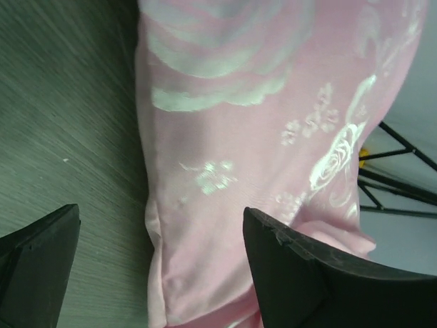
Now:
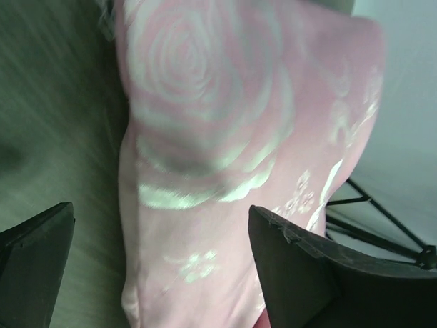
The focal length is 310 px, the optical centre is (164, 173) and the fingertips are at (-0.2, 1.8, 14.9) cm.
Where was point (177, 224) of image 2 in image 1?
[191, 128]
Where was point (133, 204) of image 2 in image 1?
[149, 111]
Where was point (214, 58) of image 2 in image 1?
out of view
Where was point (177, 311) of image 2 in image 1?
[197, 225]
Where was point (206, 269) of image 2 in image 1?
[223, 180]
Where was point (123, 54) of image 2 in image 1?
out of view
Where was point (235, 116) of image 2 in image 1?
[248, 13]
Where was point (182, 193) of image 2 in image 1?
[194, 94]
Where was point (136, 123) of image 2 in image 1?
[144, 14]
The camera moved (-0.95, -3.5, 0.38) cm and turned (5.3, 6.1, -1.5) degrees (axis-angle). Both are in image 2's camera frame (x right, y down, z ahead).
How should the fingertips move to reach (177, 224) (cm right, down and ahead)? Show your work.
In image 1: (191, 128)
Lens distortion: small
With the camera's turn undone = (191, 128) rotated by (-5.3, -6.1, 1.5) degrees = (159, 157)
Shift in y = 157 - 224 = -67 px
Pixels from centre = 157 - 173 = -16 px
Depth = (focal length × move down - pixels from centre × move ahead) / shift = (310 × (-3.5) - (-16) × 0.38) / (-67) = (-1085 - (-6.08)) / (-67) = -1078.92 / (-67) = 16.1 cm
Right of the camera = (x - centre x) × depth / focal length = (177 - 164) × 16.1 / 310 = 0.7 cm
Down from the camera = (y - centre y) × depth / focal length = (224 - 173) × 16.1 / 310 = 2.6 cm
From the fingertips = (right, down, depth) - fingertips = (0.7, 2.6, 16.1) - (-0.2, 1.8, 14.9) = (0.9, 0.8, 1.2) cm
Between the fingers? maybe
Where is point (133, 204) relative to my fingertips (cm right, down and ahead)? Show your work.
In image 1: (149, 111)
Lens distortion: small
With the camera's turn undone = (149, 111) rotated by (-5.3, -6.1, 1.5) degrees = (117, 139)
Shift in y = 139 - 204 = -65 px
Pixels from centre = 139 - 173 = -34 px
Depth = (focal length × move down - pixels from centre × move ahead) / shift = (310 × (-3.5) - (-34) × 0.38) / (-65) = (-1085 - (-12.92)) / (-65) = -1072.08 / (-65) = 16.5 cm
Right of the camera = (x - centre x) × depth / focal length = (133 - 164) × 16.5 / 310 = -1.6 cm
Down from the camera = (y - centre y) × depth / focal length = (204 - 173) × 16.5 / 310 = 1.6 cm
From the fingertips = (right, down, depth) - fingertips = (-1.6, 1.6, 16.5) - (-0.2, 1.8, 14.9) = (-1.4, -0.2, 1.6) cm
Between the fingers? maybe
